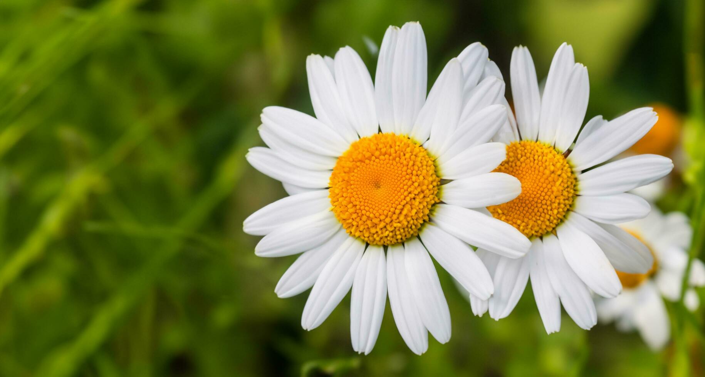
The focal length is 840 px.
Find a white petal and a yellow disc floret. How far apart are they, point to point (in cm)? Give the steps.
White petal: pixel (408, 77), depth ≈ 11.7 cm
Yellow disc floret: pixel (383, 189), depth ≈ 12.1 cm
Difference across the image ≈ 1.6 cm
Depth difference = 12.1 - 11.7 = 0.4 cm
Distance = √(difference across the image² + depth difference²) = √(1.6² + 0.4²) = 1.6 cm
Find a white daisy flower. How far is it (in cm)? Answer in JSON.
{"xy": [387, 188], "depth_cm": 12.1}
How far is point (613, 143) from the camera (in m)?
0.11
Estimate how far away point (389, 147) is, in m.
0.12
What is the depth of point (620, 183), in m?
0.11
